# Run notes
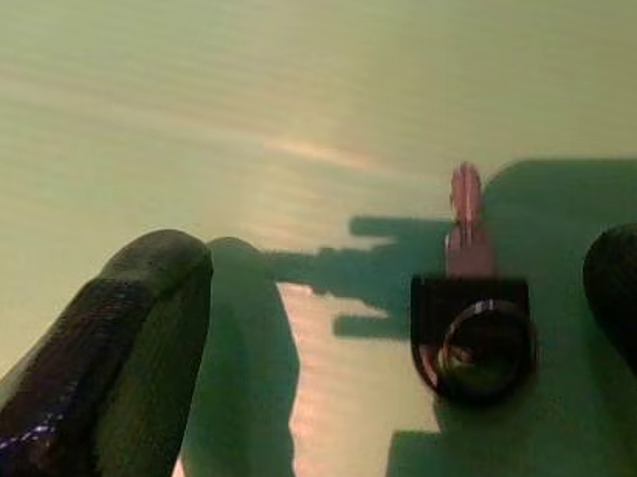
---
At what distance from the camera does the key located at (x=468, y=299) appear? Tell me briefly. Estimated at 9.5 cm.
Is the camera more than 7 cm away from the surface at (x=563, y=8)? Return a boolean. True
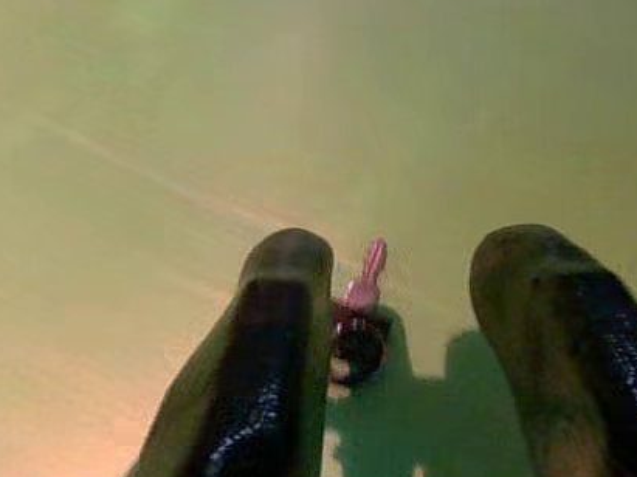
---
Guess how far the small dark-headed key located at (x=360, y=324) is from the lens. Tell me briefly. About 14.9 cm from the camera.
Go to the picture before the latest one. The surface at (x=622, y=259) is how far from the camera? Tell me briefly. The surface at (x=622, y=259) sits about 8.8 cm away.
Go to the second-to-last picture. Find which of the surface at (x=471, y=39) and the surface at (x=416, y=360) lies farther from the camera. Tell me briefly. the surface at (x=471, y=39)
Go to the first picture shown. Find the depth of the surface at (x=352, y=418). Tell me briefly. Around 10.1 cm.
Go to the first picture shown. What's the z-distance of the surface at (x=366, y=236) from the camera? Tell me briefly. Maybe 11.4 cm.
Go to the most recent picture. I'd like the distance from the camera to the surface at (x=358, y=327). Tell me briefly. That's 14.8 cm.
